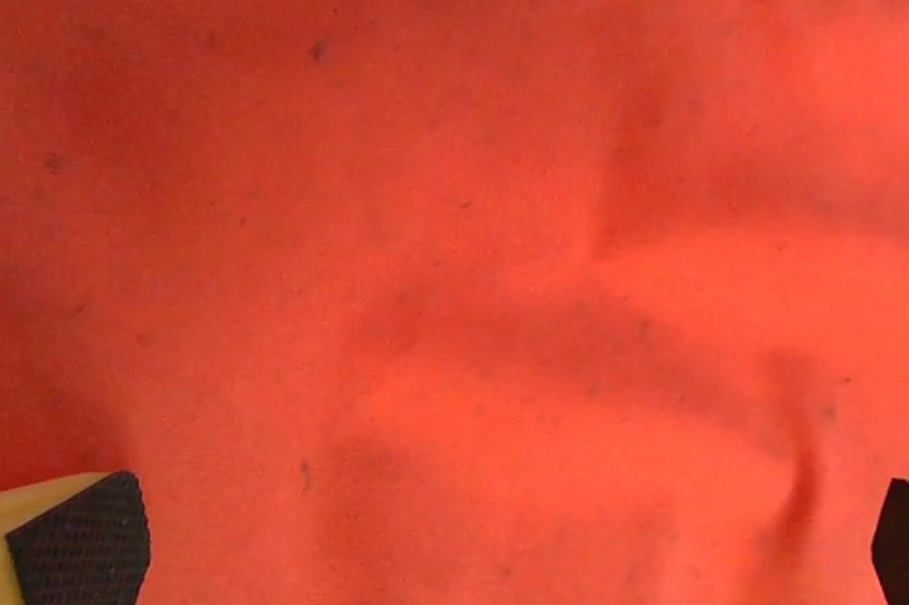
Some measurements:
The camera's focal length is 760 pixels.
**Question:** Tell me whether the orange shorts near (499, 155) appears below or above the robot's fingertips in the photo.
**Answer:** above

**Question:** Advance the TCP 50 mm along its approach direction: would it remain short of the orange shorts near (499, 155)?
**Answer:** yep

